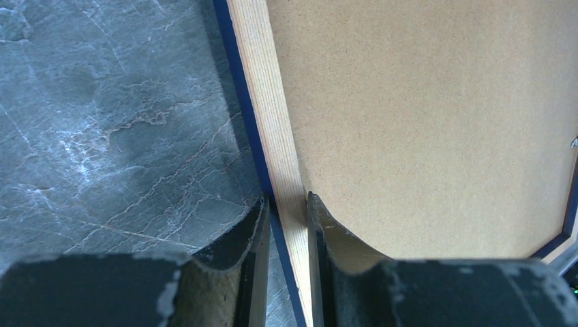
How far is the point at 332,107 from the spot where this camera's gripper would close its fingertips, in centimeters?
5.3

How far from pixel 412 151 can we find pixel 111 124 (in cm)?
16.4

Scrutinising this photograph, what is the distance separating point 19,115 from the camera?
10.1cm

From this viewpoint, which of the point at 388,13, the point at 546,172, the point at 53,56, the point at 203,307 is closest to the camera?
the point at 203,307

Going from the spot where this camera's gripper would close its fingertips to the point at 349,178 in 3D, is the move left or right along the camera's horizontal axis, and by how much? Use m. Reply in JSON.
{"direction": "right", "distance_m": 0.034}

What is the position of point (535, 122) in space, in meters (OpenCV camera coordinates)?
(0.202, -0.036, 0.244)

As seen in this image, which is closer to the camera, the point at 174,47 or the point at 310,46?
the point at 174,47

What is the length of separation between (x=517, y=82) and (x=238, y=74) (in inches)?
8.38

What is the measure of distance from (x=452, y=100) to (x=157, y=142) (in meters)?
0.18

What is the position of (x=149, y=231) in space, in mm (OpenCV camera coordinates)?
(-65, 30, 132)

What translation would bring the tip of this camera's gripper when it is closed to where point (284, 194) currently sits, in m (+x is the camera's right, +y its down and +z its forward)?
(-0.002, -0.004, -0.011)

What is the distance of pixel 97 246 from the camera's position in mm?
124

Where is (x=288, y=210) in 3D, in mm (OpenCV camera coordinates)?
(-2, 18, 120)

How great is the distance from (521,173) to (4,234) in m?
0.34

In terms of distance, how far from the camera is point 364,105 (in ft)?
0.53

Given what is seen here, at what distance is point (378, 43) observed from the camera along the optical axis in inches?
6.07

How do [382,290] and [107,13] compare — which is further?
[107,13]

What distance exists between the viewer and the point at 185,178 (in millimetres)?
133

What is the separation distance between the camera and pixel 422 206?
0.21 m

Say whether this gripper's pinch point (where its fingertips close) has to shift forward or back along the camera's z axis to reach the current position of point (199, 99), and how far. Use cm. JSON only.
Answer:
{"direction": "back", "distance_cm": 2.3}

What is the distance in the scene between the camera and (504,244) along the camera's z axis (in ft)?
0.92

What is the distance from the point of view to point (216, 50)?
0.12 metres

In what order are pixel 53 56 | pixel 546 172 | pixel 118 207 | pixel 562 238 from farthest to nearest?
pixel 562 238, pixel 546 172, pixel 118 207, pixel 53 56

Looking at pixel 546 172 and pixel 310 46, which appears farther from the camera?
pixel 546 172

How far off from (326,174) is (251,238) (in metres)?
0.08

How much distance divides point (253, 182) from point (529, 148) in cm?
24.6

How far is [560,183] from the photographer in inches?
11.76
